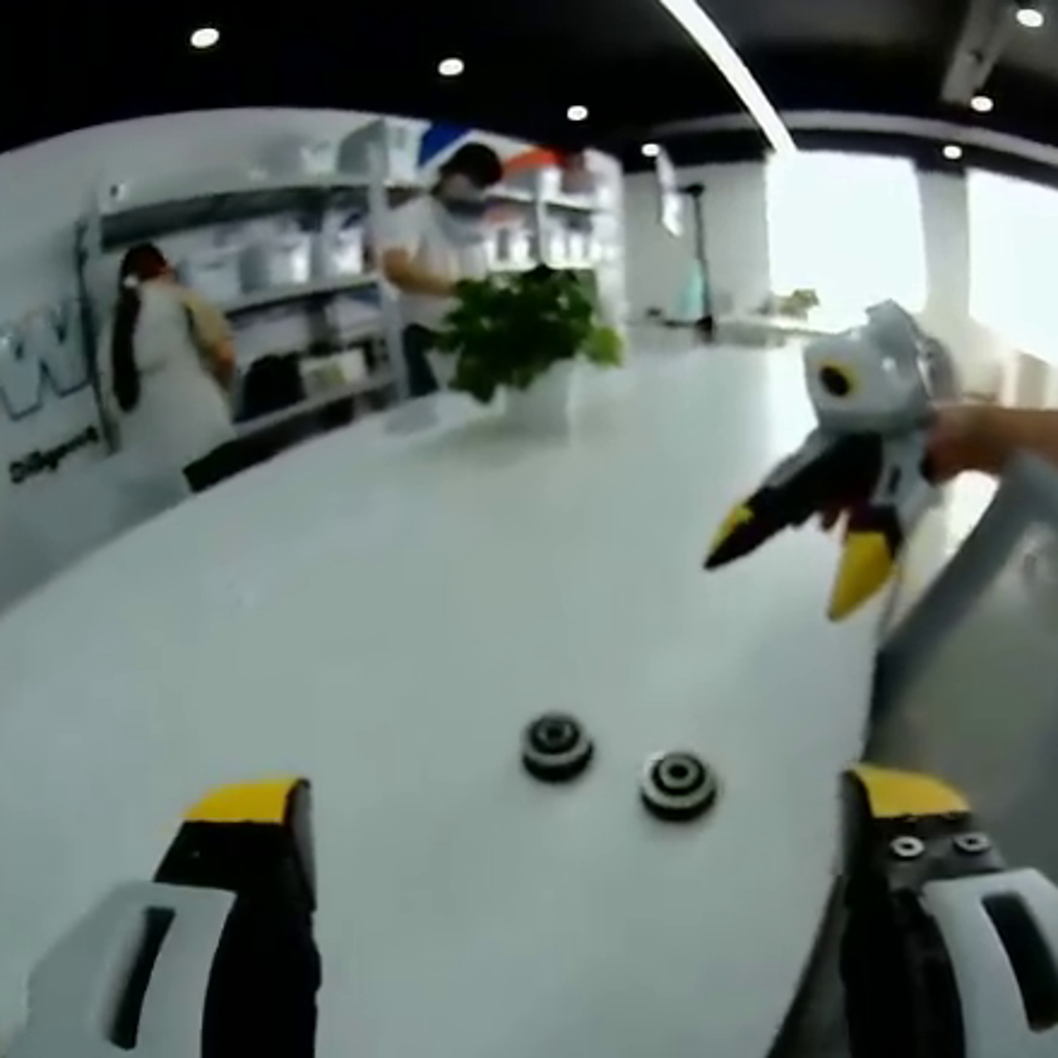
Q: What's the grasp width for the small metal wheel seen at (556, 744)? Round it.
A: 4 cm wide.
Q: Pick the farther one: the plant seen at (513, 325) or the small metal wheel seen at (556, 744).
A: It would be the plant.
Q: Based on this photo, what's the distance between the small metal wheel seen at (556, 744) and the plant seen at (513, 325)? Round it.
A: About 73 cm.
